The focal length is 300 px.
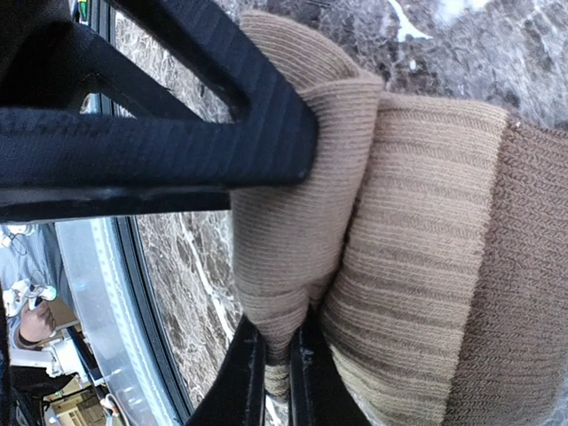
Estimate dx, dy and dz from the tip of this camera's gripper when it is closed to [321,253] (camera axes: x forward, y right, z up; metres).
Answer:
(-0.014, 0.009, 0.021)

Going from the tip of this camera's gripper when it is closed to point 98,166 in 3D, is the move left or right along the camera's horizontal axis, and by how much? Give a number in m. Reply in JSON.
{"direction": "left", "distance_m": 0.024}

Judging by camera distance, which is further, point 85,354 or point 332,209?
point 85,354

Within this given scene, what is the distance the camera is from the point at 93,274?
30.5cm

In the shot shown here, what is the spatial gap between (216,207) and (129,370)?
1.060ft

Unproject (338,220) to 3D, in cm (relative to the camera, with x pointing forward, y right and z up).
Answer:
(6.5, 1.4, -0.1)

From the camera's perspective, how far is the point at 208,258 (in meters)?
0.132

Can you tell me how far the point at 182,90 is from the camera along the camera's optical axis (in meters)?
0.124

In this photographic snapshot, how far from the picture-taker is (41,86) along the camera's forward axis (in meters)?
0.064

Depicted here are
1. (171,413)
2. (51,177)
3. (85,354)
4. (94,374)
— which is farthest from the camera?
(85,354)

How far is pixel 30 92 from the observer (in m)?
0.063

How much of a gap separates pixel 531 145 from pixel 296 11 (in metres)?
0.073

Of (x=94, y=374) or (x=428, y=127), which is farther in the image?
(x=94, y=374)

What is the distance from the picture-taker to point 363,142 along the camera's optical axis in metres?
0.060

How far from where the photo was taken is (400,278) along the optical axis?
0.060 meters

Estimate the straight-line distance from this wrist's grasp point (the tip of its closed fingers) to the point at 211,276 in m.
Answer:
0.060

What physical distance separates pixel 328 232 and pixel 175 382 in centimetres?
20.9

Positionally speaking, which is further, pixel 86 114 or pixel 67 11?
pixel 67 11

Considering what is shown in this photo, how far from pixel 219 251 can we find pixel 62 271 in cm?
94.8

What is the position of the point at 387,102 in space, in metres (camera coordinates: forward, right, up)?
(0.061, 0.025, 0.024)

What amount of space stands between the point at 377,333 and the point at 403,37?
70mm

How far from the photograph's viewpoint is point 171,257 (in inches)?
6.19

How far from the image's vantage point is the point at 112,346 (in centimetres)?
33.3

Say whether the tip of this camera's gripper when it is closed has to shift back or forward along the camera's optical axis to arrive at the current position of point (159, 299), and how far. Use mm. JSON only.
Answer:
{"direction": "forward", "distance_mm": 103}

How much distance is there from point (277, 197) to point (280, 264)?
0.015 m

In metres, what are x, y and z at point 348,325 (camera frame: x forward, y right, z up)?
(0.069, 0.018, -0.027)

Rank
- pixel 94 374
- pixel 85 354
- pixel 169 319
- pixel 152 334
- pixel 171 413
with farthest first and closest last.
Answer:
pixel 85 354 → pixel 94 374 → pixel 171 413 → pixel 152 334 → pixel 169 319
